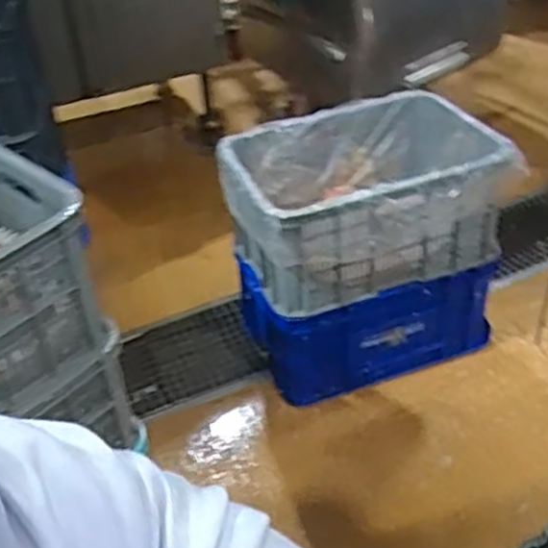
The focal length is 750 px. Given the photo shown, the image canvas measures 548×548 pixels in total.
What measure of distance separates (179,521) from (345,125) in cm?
152.4

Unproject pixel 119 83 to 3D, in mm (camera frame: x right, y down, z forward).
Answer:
(-427, -529, 2070)

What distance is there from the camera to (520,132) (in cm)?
274.0

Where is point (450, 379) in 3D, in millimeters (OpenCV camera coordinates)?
(395, 236, 1706)

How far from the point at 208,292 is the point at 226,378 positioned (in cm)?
36.4

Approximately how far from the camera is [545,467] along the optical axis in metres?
1.539

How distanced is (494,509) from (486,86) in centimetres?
174.9

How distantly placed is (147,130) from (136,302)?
94.2cm

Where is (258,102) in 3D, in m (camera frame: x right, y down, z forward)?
(-0.061, -0.656, 2.878)

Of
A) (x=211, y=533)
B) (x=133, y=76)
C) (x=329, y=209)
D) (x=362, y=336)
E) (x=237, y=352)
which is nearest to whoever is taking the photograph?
(x=211, y=533)

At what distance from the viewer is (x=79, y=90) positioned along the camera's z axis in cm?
205.8

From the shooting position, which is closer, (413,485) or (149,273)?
(413,485)

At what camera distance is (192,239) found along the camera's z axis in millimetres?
2129

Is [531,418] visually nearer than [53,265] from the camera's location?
No

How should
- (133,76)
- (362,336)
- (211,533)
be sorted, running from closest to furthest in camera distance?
(211,533) → (362,336) → (133,76)

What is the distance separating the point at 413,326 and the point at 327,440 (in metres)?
0.311

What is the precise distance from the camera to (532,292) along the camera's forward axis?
193.9 centimetres

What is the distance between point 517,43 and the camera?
8.843ft

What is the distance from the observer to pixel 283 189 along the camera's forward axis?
69.26 inches

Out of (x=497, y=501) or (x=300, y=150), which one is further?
(x=300, y=150)

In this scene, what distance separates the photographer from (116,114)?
2707 mm

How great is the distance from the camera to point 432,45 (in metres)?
2.614

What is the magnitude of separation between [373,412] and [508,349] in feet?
1.220
